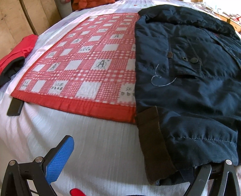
How far into the scene is the point at x=75, y=134, counting from the camera? Use metres. Roughly is fine. About 0.12 m from the camera.
distance from the point at x=58, y=138 to the point at x=75, y=134? Use metres. Roughly is fine. Just about 0.03 m.
Give me the depth of the point at x=58, y=138. Use metres. Roughly is fine. That's 0.12 m.
